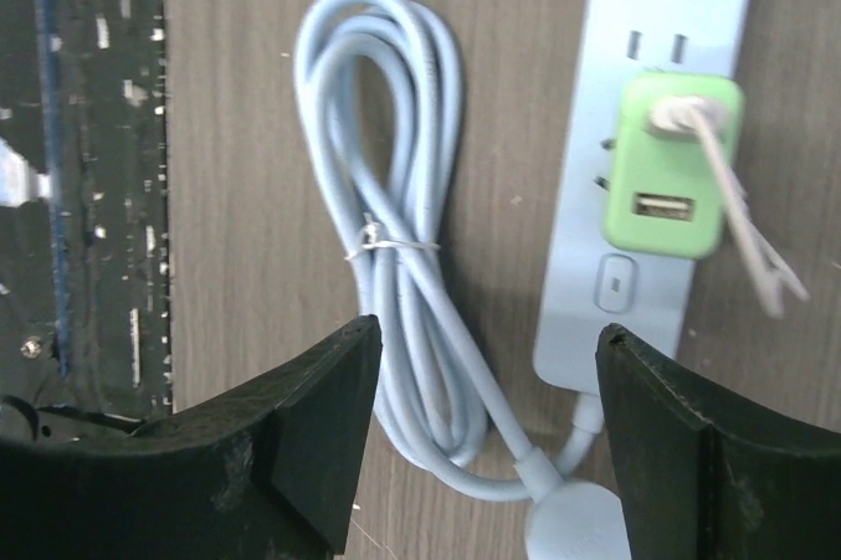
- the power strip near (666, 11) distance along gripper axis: 0.072 m
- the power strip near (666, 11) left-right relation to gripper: right
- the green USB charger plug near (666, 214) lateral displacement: right 0.041 m
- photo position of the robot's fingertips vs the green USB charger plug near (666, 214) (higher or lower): lower
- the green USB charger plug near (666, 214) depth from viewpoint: 0.119 m
